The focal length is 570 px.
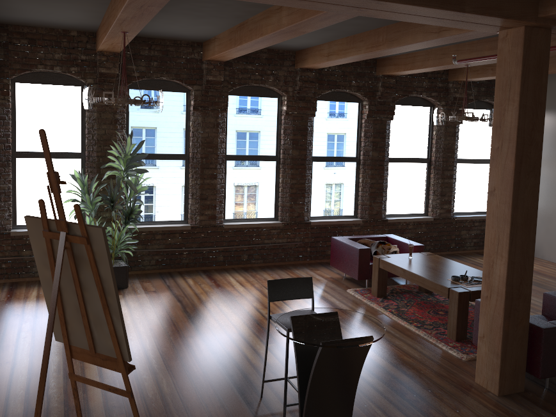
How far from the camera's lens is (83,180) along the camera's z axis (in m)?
7.45

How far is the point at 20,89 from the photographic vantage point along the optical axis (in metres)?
7.65

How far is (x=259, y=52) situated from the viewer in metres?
8.51

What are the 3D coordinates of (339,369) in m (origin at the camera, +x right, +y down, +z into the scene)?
(0.39, 1.03, 3.67)

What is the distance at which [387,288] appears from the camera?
7.95 m

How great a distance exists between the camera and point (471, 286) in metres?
6.17

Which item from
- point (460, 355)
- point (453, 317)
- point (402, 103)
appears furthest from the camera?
point (402, 103)

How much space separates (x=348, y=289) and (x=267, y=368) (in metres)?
2.81

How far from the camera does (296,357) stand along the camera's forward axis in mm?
3849

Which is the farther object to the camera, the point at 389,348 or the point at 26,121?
the point at 26,121

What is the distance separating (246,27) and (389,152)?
14.3ft

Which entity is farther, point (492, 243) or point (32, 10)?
point (32, 10)

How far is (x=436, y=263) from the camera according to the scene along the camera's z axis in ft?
23.7

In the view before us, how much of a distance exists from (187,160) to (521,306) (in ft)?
17.5

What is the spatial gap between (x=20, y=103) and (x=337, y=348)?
20.0 feet

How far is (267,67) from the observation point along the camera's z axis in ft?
28.2

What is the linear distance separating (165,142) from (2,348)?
3806 mm

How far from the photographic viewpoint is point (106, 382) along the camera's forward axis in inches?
193

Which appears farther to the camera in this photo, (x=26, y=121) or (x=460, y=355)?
(x=26, y=121)

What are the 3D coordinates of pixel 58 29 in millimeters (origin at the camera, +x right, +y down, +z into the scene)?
(-2904, -2377, 7487)

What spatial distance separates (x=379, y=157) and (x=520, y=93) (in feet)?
16.8

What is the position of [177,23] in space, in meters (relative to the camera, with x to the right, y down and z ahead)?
(-1.20, -2.21, 6.69)

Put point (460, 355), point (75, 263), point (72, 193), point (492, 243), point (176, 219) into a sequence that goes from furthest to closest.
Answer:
point (176, 219) > point (72, 193) > point (460, 355) > point (492, 243) > point (75, 263)
